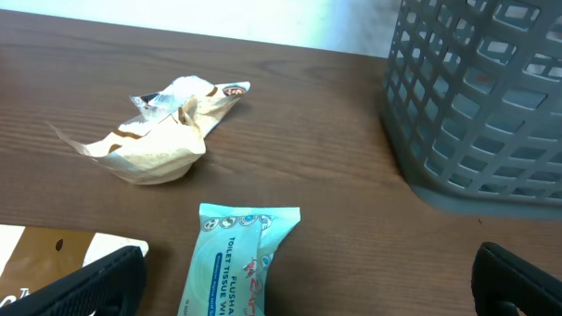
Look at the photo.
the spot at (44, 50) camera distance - 0.457 metres
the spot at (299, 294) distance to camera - 0.228 metres
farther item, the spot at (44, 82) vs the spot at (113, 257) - the spot at (44, 82)
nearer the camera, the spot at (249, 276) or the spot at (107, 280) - the spot at (107, 280)
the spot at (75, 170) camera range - 0.292 metres
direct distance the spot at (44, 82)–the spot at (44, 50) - 0.100 metres
